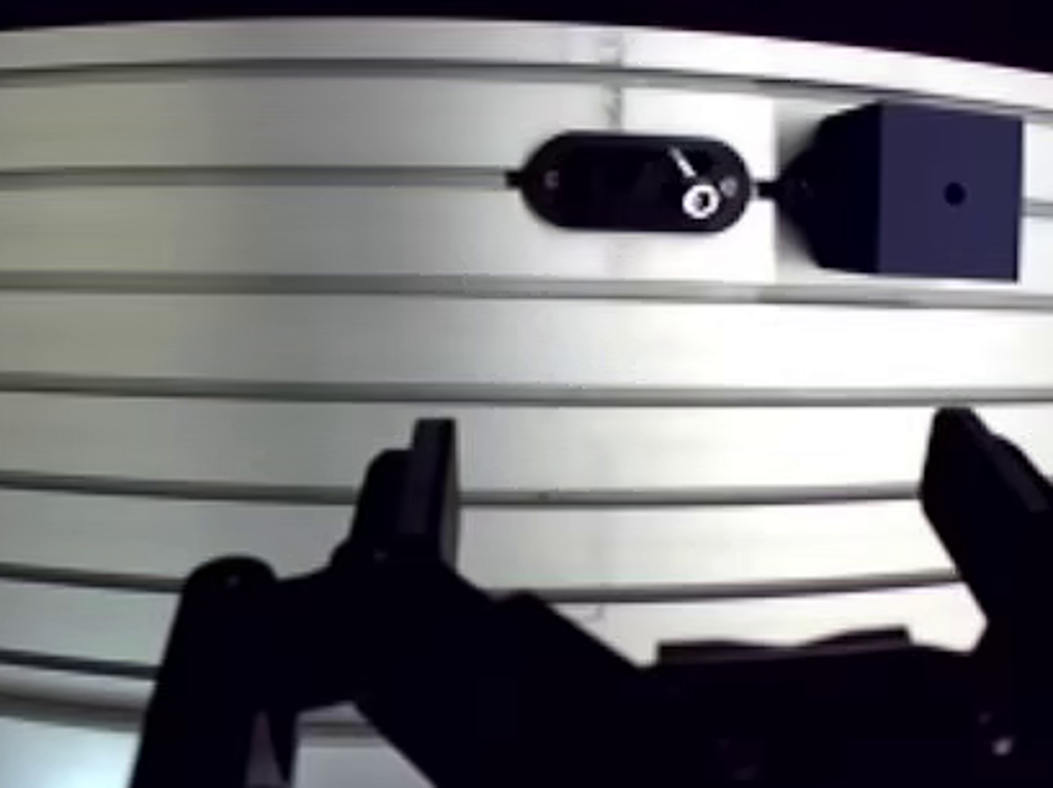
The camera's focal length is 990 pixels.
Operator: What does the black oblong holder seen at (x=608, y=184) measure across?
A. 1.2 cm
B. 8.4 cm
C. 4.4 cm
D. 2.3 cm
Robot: C
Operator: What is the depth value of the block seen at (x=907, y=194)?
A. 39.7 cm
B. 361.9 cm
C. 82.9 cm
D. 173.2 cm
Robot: A
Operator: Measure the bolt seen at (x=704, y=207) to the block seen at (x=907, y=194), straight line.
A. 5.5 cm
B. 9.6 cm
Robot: B
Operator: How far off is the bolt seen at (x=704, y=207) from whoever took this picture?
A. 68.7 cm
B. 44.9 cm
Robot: B
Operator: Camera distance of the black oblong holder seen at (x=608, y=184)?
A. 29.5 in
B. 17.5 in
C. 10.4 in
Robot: B
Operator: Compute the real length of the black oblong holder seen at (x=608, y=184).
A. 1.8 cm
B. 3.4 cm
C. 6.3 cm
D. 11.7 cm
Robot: D
